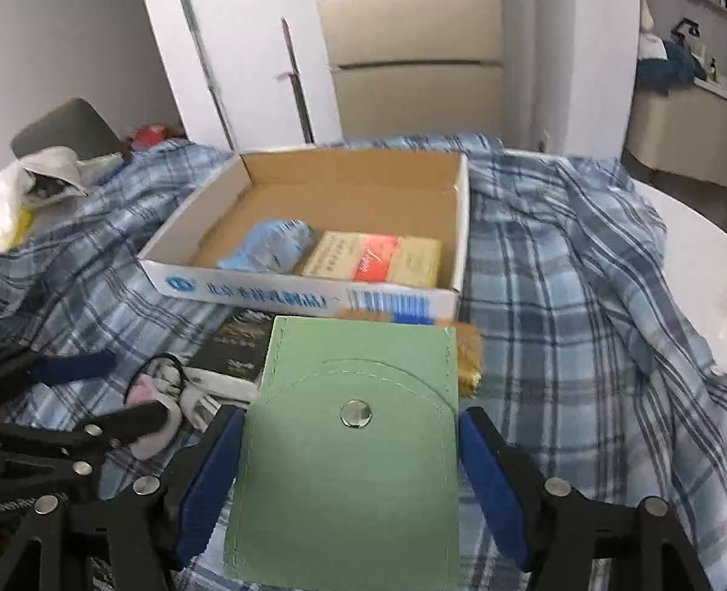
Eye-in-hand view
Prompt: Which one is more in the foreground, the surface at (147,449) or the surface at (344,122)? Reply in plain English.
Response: The surface at (147,449) is closer to the camera.

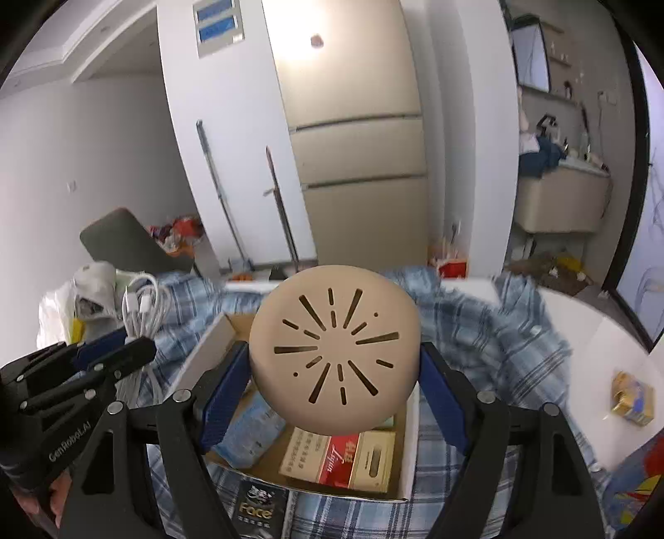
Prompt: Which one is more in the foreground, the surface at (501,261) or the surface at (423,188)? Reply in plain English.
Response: The surface at (423,188) is closer to the camera.

